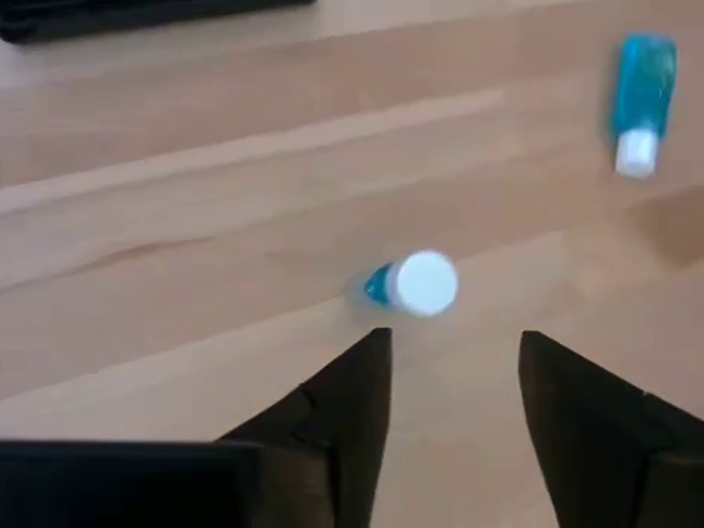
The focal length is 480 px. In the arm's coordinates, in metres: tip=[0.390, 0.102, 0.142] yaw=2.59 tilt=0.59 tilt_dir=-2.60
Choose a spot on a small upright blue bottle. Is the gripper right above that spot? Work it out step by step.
Small upright blue bottle: at (409, 285)
Where the gripper would land: (347, 349)
Gap right in the image ≈ 0.006 m
Gap up in the image ≈ 0.023 m
Image right, in the arm's axes = (cos(yaw), sin(yaw)) = (cos(2.59), sin(2.59)) = (-0.852, 0.524)
Image up, in the arm's axes = (-sin(yaw), cos(yaw)) = (-0.524, -0.852)
Move = gap right · image right + gap up · image up = 0.006 · (-0.852, 0.524) + 0.023 · (-0.524, -0.852) = (-0.017, -0.016) m
New position = tip + move = (0.390, 0.102) + (-0.017, -0.016) = (0.373, 0.086) m
Distance to move = √((-0.017)² + (-0.016)²) = 0.023 m
Lined up (within 0.02 m)? 0.023 ≥ 0.02, so no
